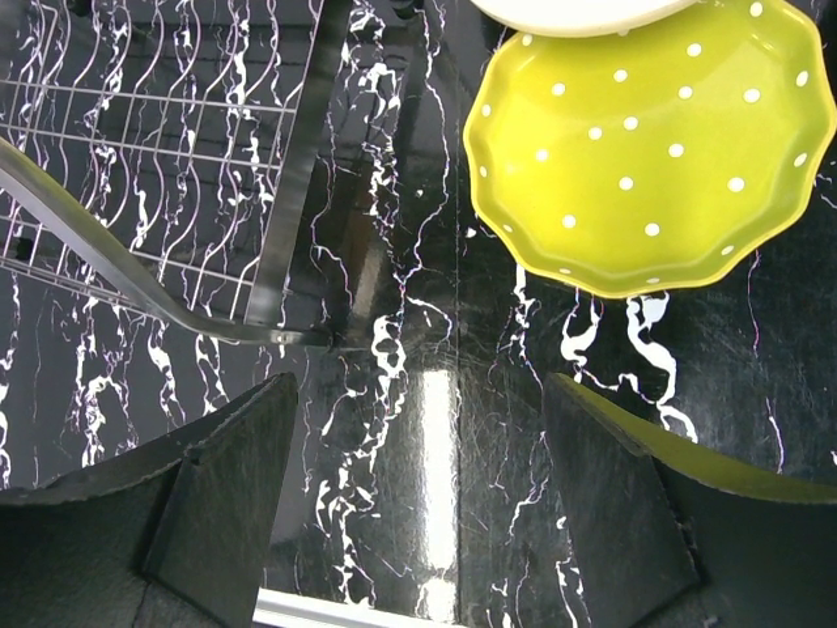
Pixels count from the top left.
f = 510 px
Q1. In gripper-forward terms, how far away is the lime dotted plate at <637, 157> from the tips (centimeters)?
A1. 18.6

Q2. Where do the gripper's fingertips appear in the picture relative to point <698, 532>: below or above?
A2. above

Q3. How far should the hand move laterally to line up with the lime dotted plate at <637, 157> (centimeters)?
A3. right 12.9

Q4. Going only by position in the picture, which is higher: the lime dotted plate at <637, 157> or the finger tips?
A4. the lime dotted plate at <637, 157>

